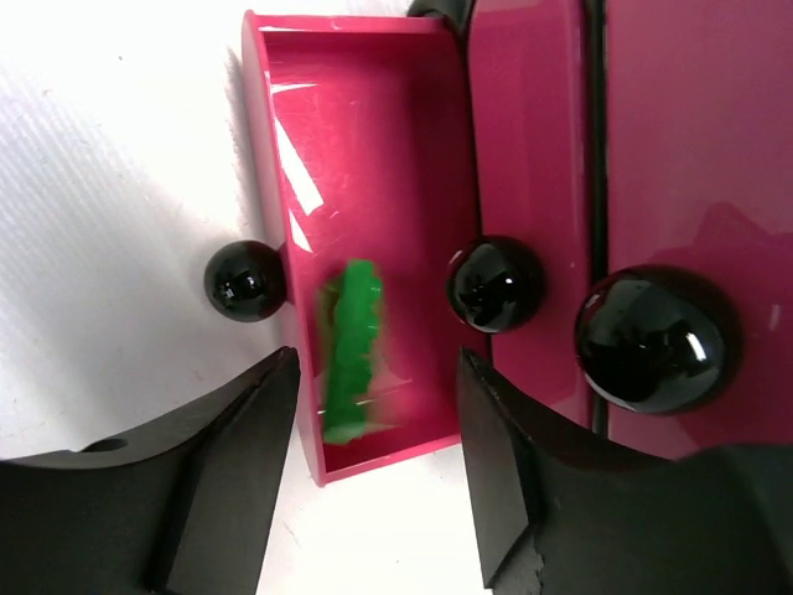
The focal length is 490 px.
**Question:** In the camera view, is neither 'the gripper is right of the black knob at column 243, row 275' nor 'the black knob at column 243, row 275 is left of the gripper' false?
**Answer:** Yes.

**Question:** A time-of-flight sensor at the camera times light round trips. Which gives the longer round trip: the black knob at column 243, row 275 or the round knob at column 657, row 329?
**Answer:** The black knob.

**Question:** A curtain drawn across the picture starting from the left side would cover which first, the black knob at column 243, row 275 or the round knob at column 657, row 329?
**Answer:** The black knob.

